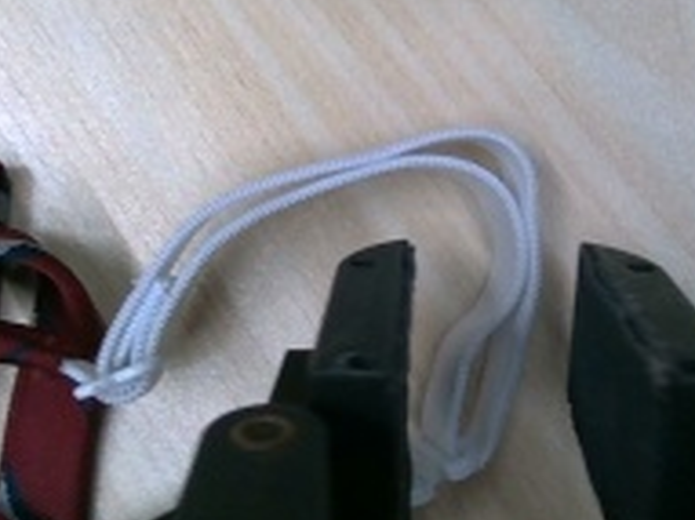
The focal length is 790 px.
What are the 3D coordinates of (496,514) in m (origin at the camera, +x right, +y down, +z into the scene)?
(0.022, 0.038, 0.116)

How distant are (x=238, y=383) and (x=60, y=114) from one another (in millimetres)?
48

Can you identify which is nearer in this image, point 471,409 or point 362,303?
point 362,303

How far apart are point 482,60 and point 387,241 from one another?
0.030m

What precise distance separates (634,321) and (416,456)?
0.048 metres

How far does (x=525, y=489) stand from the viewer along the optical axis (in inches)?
4.55

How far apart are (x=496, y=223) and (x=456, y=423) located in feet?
0.098

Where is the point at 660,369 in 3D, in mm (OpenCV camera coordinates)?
(28, 10, 68)

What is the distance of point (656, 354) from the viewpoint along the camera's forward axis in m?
0.070

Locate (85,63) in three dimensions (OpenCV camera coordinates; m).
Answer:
(-0.039, -0.029, 0.121)

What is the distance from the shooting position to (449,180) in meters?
0.115

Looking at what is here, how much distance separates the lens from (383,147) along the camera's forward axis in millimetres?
115

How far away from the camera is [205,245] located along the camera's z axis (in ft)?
0.381

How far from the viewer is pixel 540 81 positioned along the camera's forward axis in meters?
0.114

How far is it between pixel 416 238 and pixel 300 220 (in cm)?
1.7

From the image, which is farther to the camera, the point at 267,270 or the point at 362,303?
the point at 267,270

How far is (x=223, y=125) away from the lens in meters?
0.119

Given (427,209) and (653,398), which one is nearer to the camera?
(653,398)

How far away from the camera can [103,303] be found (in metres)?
0.121

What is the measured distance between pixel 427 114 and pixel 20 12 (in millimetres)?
63

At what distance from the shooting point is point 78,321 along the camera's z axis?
0.116 metres
